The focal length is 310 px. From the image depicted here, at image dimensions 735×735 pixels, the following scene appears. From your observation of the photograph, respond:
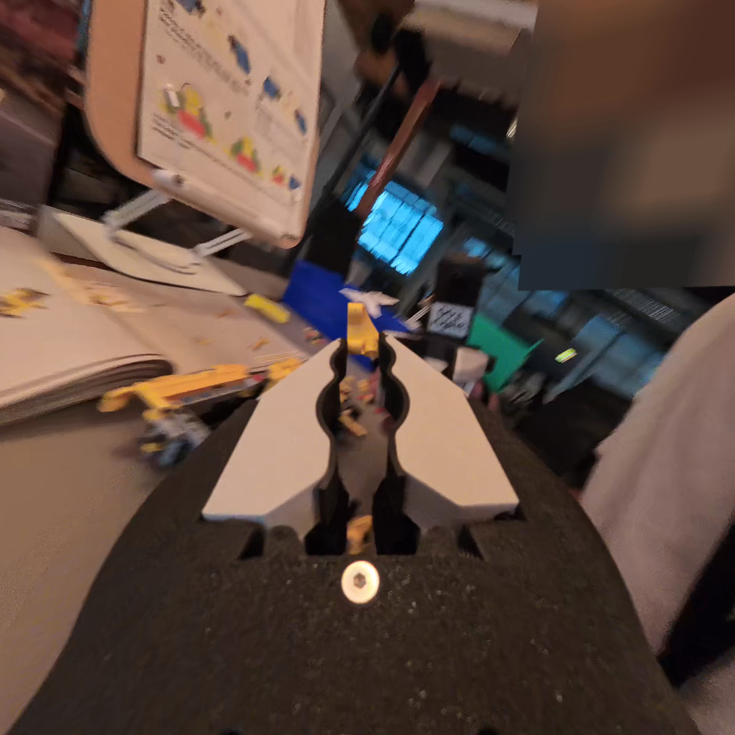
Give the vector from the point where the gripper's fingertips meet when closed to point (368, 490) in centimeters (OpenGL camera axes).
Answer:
(0.1, -13.7, -15.7)

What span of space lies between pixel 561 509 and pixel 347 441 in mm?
310

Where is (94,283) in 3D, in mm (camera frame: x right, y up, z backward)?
(-275, 85, -310)

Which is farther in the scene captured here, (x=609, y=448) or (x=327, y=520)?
(x=609, y=448)

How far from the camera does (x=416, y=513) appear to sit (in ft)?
0.234

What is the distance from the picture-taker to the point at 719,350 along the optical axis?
0.864 ft

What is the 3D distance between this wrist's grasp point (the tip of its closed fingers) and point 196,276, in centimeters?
47.7

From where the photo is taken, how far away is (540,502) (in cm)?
6.6

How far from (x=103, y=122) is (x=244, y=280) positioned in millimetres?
372

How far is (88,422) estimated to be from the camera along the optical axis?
199mm

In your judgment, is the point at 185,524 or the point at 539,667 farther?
the point at 185,524

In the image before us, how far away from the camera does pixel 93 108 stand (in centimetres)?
28.6

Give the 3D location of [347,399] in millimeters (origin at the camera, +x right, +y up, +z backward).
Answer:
(-28, -45, -432)

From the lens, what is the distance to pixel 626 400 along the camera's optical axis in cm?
114.6

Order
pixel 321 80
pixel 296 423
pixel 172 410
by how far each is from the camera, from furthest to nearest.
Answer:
pixel 321 80
pixel 172 410
pixel 296 423

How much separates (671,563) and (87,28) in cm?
67.8

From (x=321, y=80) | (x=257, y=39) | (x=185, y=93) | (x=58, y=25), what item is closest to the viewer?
(x=58, y=25)

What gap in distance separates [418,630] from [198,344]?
356 mm

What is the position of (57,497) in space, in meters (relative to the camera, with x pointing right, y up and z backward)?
(-0.157, -0.066, -0.157)

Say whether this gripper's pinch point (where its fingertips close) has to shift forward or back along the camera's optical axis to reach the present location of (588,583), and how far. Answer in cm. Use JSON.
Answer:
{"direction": "back", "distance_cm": 9.9}

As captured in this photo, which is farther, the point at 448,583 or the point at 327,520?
the point at 327,520

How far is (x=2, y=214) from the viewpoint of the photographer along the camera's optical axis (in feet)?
0.954

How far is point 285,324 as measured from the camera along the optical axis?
1.907ft

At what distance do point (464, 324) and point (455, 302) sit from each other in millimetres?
25

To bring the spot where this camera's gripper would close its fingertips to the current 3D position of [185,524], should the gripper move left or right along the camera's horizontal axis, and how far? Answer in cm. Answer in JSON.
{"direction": "left", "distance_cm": 3.6}

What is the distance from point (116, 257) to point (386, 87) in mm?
742

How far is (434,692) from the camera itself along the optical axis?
3.9cm
